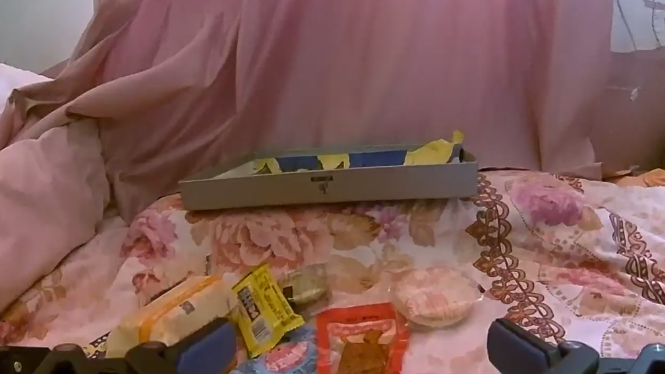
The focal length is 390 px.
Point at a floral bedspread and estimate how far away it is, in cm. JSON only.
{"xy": [616, 269], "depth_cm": 35.9}
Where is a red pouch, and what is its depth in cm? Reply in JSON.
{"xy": [362, 343], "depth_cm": 30.5}
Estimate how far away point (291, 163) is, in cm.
65.8
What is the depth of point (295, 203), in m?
0.428
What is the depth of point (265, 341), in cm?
30.7
